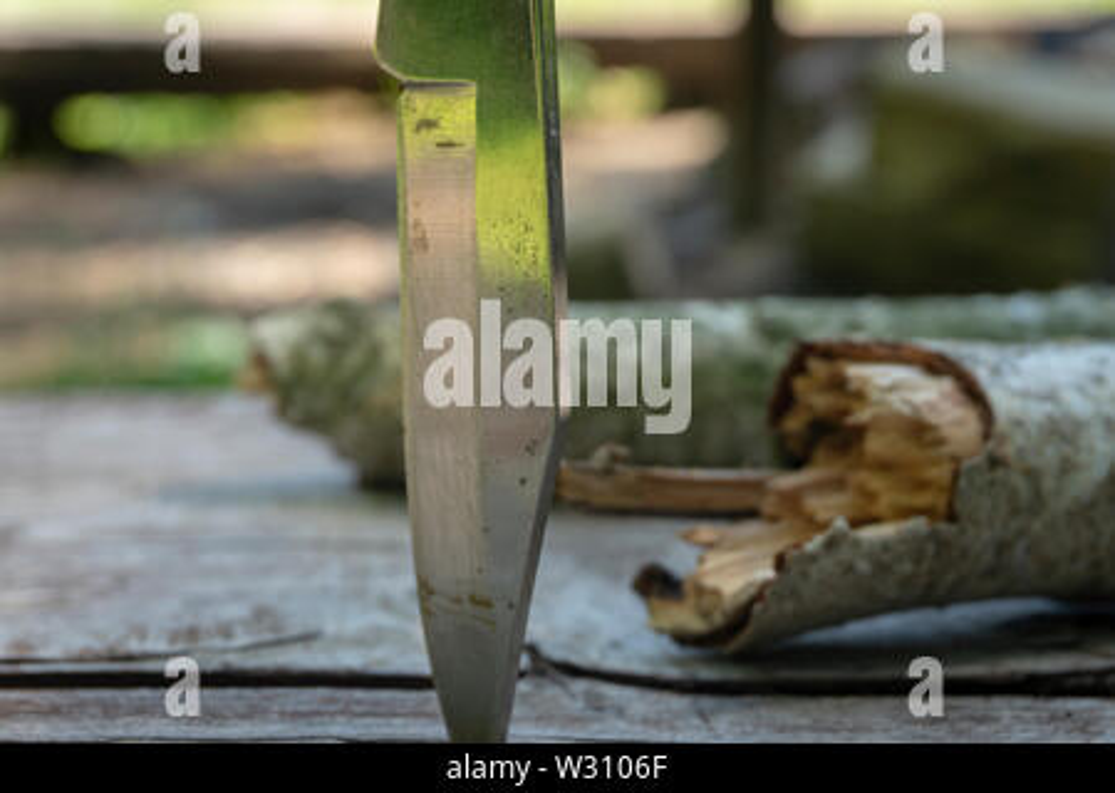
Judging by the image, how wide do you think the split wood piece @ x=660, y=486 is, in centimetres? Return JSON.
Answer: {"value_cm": 1}
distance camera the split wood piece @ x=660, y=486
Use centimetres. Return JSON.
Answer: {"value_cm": 50}
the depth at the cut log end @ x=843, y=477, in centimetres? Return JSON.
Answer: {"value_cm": 45}
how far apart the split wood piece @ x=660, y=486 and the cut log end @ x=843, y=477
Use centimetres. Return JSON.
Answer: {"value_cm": 7}
